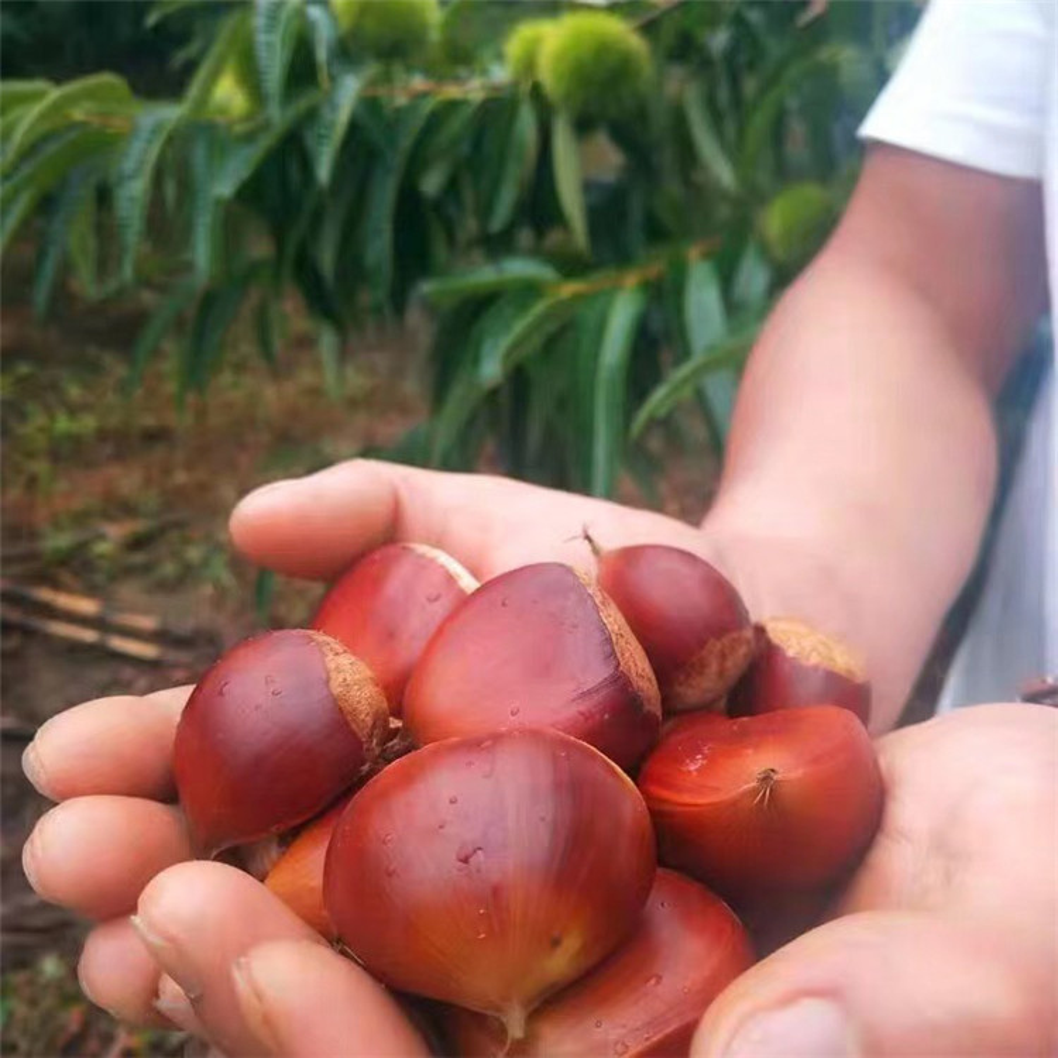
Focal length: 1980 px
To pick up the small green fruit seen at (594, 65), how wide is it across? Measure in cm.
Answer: 5.0 cm
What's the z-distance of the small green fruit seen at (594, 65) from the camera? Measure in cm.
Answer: 86.6 cm
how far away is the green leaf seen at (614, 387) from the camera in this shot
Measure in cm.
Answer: 84.2 cm
